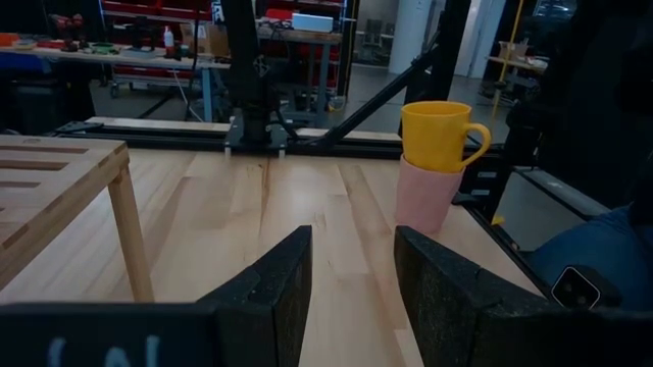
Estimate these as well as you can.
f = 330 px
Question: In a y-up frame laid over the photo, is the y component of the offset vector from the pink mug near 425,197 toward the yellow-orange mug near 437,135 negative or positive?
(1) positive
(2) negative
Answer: 1

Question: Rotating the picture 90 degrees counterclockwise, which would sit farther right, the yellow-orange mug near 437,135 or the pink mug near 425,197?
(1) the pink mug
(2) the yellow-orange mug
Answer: 1

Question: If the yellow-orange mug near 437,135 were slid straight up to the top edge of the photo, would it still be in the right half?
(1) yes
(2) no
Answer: 1

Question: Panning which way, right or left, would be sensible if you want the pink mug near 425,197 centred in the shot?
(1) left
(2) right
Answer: 2

